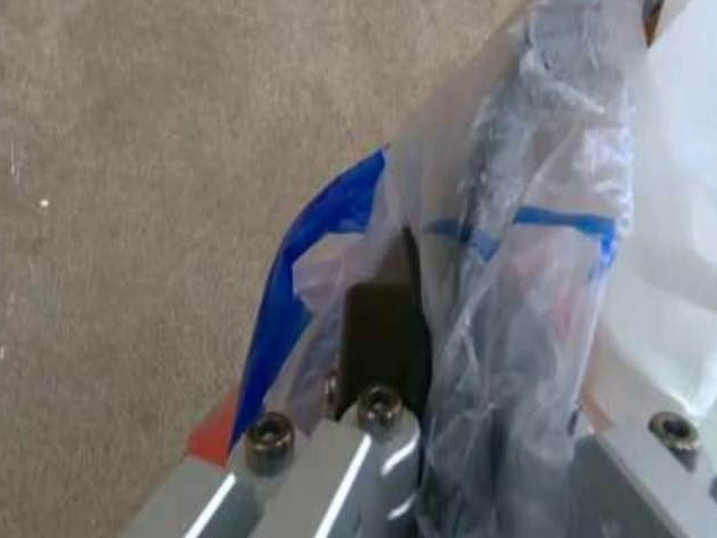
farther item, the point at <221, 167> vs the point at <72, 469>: The point at <221, 167>.
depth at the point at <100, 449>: 41.3 cm.
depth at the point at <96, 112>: 46.2 cm.
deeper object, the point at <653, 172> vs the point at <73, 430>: The point at <73, 430>.
